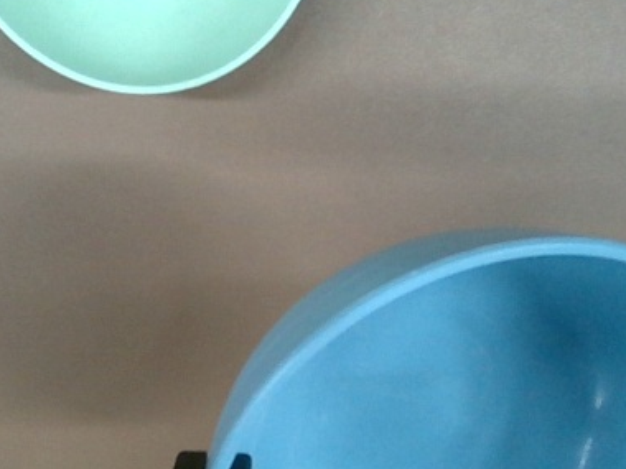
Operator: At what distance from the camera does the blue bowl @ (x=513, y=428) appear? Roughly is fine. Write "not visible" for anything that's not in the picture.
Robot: Approx. 19 centimetres.
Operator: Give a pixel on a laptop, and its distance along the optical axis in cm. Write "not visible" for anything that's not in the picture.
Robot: not visible
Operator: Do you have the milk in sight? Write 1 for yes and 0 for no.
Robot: 0
